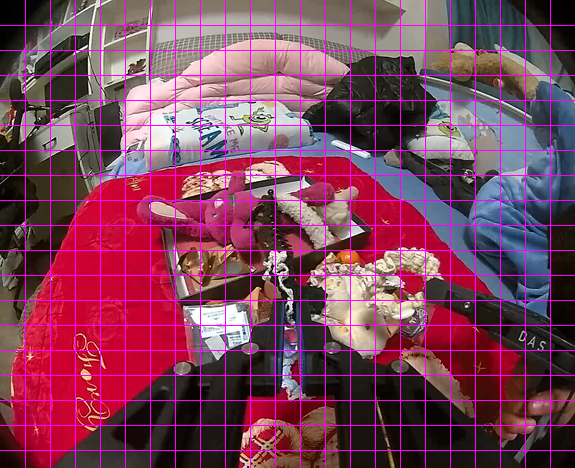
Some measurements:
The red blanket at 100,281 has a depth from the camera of 252 mm.
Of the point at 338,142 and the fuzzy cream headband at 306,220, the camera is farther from the point at 338,142.
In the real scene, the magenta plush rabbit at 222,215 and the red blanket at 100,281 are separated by 233 mm, point to point.
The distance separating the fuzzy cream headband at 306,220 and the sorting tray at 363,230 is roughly 116 mm.
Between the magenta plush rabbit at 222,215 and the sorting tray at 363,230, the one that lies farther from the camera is the sorting tray.
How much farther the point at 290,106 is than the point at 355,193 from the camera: 555 mm.
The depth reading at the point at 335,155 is 732 mm.
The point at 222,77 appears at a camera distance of 769 mm.
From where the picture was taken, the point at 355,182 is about 544 mm away.
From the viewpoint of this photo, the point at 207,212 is 323 mm away.
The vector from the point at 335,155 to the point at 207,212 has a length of 575 mm.
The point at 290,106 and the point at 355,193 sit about 822 mm from each other.
